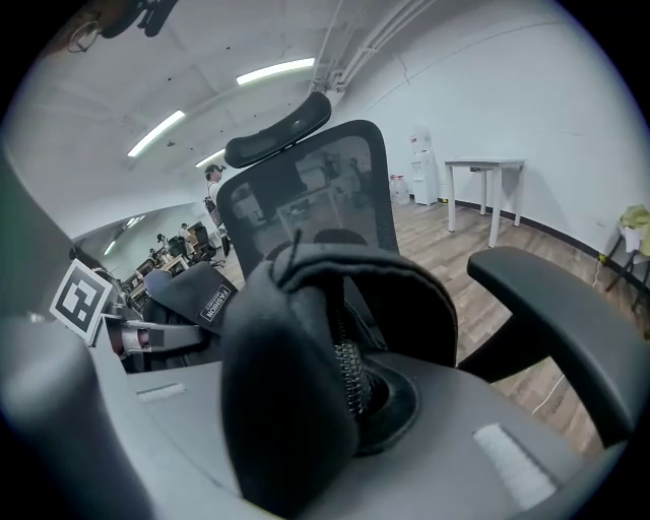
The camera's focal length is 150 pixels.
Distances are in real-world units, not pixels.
**Question:** Compute the norm of the vector from pixel (x=303, y=209) to pixel (x=386, y=199). Round it.
**Answer:** around 8 inches

**Question:** please estimate depth for pixel (x=411, y=201)
Round it.
**Answer:** around 104 inches

**Question:** For pixel (x=386, y=199) and pixel (x=450, y=234), whose distance to the camera is larger?
**Answer:** pixel (x=450, y=234)

